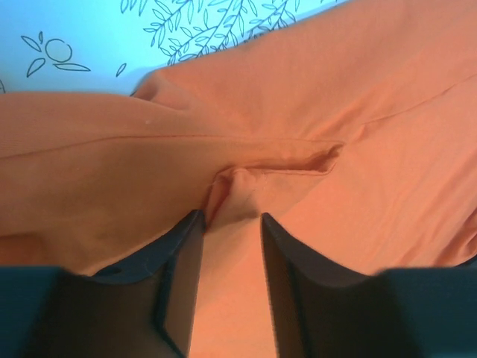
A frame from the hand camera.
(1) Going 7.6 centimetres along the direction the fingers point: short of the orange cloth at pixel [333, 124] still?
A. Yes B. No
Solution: B. No
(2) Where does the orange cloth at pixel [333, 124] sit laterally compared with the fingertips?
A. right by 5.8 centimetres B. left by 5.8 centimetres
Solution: A. right by 5.8 centimetres
